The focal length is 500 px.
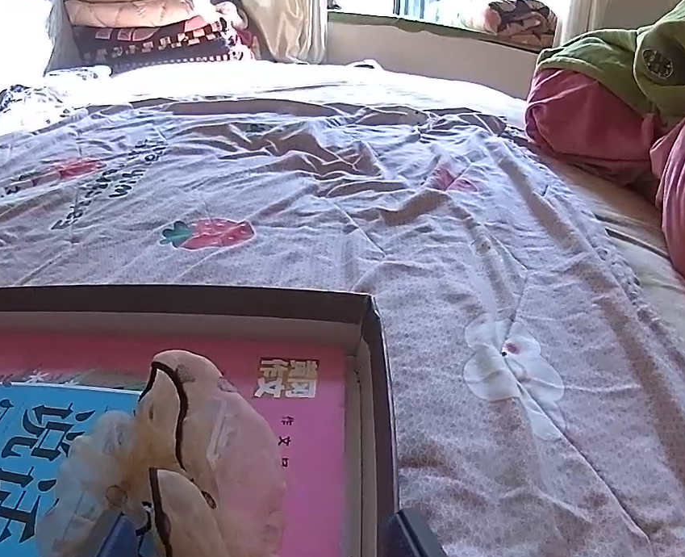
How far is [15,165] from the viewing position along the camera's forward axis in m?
0.552

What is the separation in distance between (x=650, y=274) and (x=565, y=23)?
2.545m

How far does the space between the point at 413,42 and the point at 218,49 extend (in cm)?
127.9

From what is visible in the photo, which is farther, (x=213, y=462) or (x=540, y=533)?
(x=540, y=533)

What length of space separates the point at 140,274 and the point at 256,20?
2.301 metres

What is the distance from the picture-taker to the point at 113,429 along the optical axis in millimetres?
154

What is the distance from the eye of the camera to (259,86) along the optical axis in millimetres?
1071

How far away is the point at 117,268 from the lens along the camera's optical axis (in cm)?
34.8

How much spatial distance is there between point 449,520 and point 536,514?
1.57 inches

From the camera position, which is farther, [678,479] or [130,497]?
[678,479]

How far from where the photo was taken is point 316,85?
1142 millimetres

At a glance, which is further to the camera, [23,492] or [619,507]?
[619,507]

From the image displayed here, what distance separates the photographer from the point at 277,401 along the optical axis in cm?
22.9

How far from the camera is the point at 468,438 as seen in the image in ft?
0.730

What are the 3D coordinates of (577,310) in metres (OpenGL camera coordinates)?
(0.175, -0.015, -0.341)

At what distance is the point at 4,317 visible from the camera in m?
0.267

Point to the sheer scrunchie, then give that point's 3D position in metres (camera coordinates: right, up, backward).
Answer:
[188,513], at (-0.040, -0.061, -0.116)

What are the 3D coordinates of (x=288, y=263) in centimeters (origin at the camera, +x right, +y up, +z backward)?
(-4.0, 1.1, -36.7)
